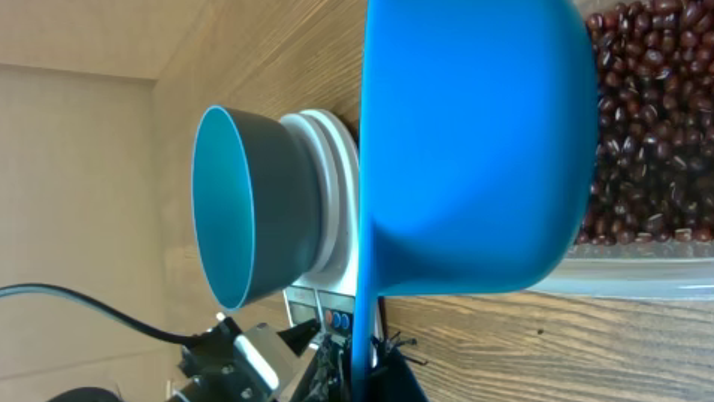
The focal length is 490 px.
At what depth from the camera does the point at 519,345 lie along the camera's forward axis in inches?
10.92

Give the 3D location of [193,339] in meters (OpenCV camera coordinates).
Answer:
(-0.106, 0.091, 0.321)

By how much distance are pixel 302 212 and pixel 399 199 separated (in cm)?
27.1

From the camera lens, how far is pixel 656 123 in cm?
17.4

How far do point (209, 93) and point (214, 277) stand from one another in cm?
40.1

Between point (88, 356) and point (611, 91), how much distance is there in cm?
116.2

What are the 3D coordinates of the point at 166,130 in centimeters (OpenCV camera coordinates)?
(-40.2, -14.9, 103.5)

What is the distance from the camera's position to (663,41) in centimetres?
16.9

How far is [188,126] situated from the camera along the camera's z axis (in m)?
0.866

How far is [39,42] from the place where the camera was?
34.00 inches

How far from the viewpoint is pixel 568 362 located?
25.0cm

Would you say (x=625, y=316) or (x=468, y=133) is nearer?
(x=468, y=133)

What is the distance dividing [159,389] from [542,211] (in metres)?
1.228

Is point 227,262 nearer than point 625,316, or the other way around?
point 625,316

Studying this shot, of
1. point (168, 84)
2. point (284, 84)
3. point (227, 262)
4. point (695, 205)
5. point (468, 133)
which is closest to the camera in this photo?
point (468, 133)

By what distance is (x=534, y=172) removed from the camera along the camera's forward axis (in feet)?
0.300

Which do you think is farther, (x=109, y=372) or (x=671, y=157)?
(x=109, y=372)

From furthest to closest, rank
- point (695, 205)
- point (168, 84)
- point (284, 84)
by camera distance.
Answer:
1. point (168, 84)
2. point (284, 84)
3. point (695, 205)

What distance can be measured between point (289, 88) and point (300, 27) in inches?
2.57

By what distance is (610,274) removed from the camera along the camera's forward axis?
158mm

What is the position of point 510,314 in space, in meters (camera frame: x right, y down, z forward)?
(0.090, 0.066, 0.281)

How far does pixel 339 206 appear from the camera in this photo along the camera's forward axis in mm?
383

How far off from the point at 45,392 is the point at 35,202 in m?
0.388
